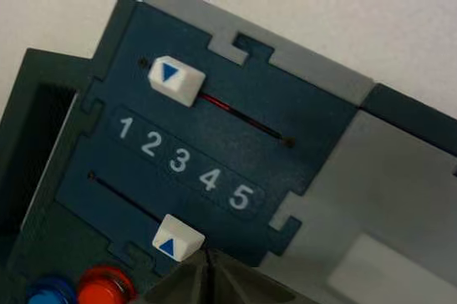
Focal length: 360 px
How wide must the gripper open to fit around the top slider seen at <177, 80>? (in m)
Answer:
About 0.013 meters
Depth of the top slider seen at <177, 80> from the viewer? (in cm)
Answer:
About 13.0 centimeters
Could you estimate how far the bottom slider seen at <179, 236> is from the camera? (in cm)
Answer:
About 14.3 centimeters
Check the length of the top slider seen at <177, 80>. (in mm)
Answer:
About 20 millimeters
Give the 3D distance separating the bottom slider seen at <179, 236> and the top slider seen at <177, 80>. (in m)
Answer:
About 0.060 meters
